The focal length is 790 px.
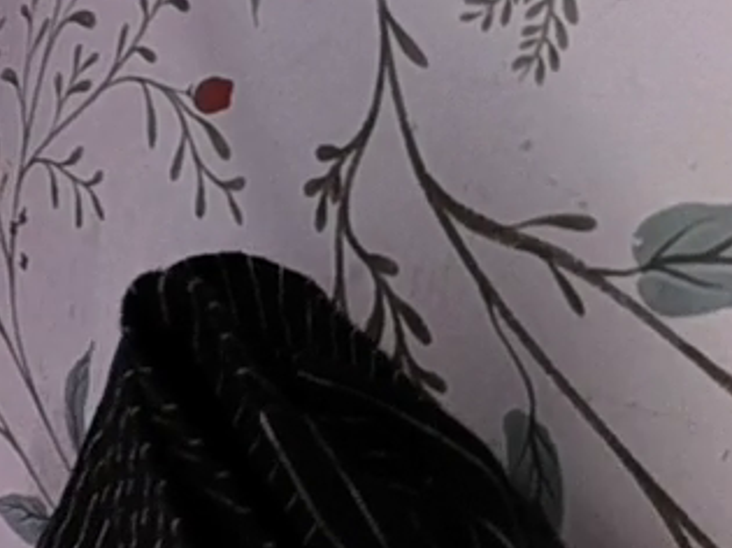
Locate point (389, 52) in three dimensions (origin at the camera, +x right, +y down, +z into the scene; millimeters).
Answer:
(3, -35, 122)

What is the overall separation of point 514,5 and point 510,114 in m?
0.017

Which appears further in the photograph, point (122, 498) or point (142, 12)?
point (142, 12)

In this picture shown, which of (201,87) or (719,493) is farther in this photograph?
(201,87)

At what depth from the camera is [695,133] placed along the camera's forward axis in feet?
0.313

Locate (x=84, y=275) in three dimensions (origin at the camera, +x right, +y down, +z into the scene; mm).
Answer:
(-61, 1, 167)

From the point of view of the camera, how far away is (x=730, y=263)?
0.093 m

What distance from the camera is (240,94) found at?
0.140m

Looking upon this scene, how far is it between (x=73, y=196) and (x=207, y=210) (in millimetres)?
45

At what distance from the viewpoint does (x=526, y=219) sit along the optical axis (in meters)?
0.109

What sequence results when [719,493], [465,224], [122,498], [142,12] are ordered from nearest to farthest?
[719,493], [465,224], [122,498], [142,12]

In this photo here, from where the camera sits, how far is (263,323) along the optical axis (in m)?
0.114

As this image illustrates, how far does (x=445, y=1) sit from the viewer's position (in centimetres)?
11.6

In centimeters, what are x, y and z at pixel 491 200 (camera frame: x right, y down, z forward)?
(1.8, -1.0, 11.2)

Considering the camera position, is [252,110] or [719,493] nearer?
[719,493]

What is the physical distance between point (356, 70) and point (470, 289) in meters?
0.040

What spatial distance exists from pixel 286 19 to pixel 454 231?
0.050 m

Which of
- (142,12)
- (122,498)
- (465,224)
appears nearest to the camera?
(465,224)

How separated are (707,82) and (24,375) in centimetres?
16.3

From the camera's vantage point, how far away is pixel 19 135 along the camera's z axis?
18.4 centimetres

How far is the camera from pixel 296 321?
0.398 feet

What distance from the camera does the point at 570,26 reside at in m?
0.105

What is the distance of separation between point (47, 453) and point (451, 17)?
137 millimetres
